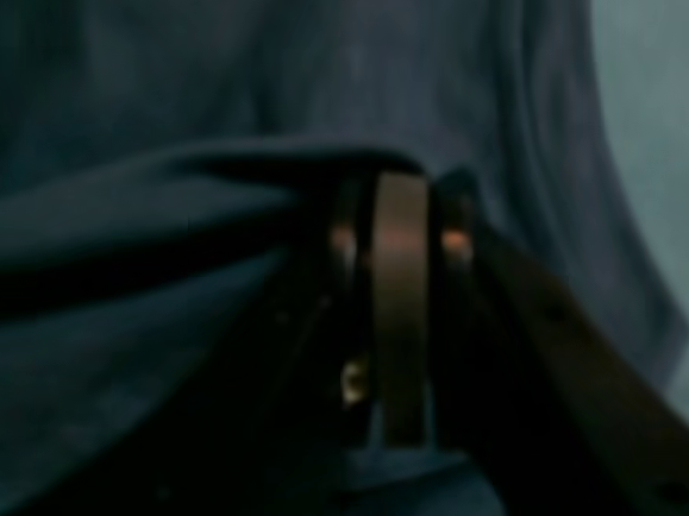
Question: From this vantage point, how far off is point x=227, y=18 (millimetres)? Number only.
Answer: 157

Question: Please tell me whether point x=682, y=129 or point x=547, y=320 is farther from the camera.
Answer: point x=682, y=129

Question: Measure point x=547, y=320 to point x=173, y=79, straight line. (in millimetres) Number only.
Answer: 113

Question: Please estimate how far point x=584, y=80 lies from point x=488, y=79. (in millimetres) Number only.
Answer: 27

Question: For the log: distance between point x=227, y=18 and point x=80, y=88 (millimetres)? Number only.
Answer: 37

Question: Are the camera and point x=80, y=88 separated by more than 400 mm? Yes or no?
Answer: No

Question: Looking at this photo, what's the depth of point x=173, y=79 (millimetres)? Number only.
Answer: 156

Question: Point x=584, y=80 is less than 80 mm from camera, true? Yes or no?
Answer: No

